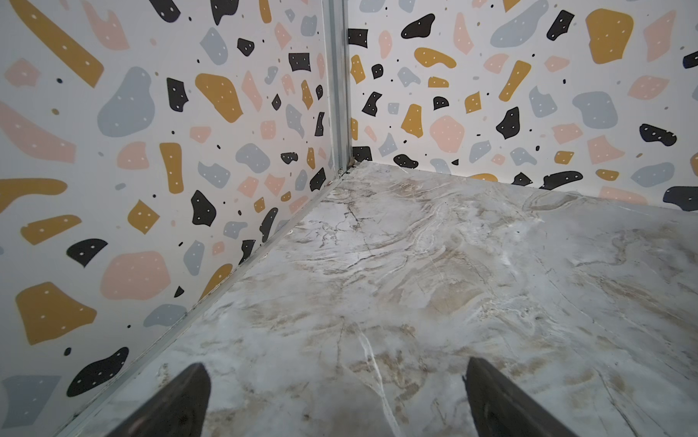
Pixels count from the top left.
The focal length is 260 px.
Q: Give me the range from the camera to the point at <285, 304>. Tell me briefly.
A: The camera is 253 mm from the point at <285, 304>.
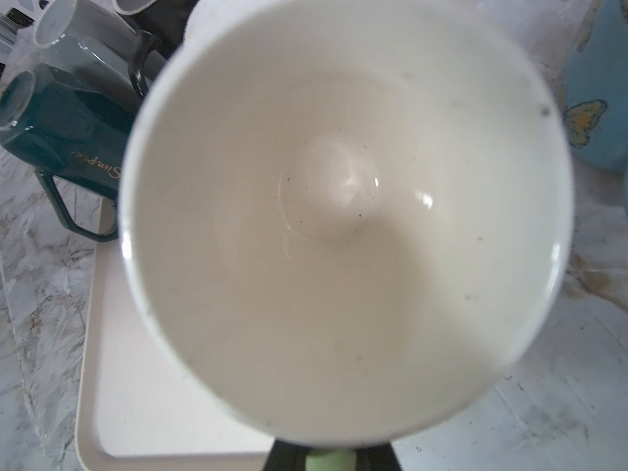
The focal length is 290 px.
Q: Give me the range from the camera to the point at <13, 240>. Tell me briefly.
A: The camera is 408 mm from the point at <13, 240>.
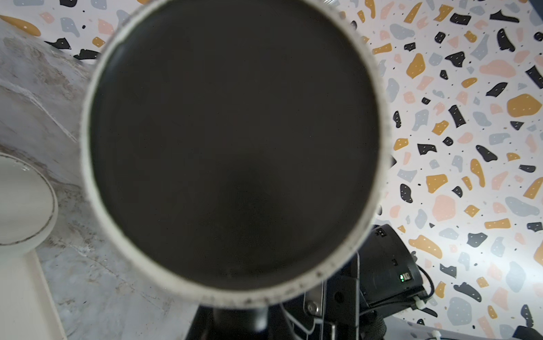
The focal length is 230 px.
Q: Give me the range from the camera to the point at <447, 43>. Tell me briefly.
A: The camera is 660 mm from the point at <447, 43>.
